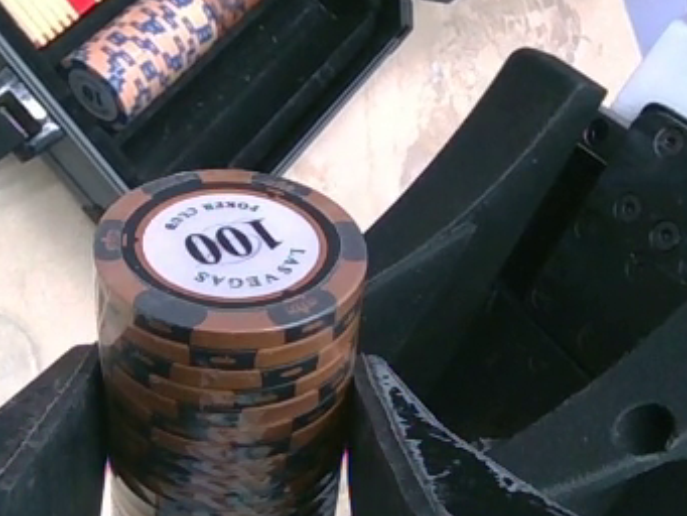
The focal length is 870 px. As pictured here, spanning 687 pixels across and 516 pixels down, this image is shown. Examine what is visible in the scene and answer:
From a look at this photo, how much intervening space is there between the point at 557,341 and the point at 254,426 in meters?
0.091

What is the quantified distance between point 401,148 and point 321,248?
0.427 m

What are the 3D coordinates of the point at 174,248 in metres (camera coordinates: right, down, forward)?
(-0.024, -0.001, 0.123)

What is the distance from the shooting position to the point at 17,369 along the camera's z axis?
1.233 feet

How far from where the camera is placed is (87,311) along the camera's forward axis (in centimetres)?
40.1

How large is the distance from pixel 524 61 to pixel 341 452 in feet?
0.316

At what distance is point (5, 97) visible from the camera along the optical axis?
1.112 ft

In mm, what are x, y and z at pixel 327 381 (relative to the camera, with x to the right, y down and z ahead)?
(-3, 18, 125)

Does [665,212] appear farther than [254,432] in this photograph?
Yes

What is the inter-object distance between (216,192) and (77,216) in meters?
0.285

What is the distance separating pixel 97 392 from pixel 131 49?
0.906 ft

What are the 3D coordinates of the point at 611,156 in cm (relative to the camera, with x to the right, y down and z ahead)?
(5.6, -2.2, 18.7)

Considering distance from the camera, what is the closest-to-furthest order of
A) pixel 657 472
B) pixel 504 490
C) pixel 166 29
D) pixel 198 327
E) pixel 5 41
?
1. pixel 504 490
2. pixel 198 327
3. pixel 657 472
4. pixel 5 41
5. pixel 166 29

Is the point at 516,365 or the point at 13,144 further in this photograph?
the point at 13,144

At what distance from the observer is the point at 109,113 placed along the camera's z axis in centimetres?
37.8

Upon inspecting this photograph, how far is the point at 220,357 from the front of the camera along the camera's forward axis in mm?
114

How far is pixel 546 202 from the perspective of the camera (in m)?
0.200

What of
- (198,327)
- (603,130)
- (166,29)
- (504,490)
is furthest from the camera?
(166,29)

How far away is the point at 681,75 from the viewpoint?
18.4 centimetres

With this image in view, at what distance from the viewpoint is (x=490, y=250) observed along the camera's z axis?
0.618ft

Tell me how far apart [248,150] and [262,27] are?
8.6 cm

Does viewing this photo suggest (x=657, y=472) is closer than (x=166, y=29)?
Yes

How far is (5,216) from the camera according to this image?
1.242 feet
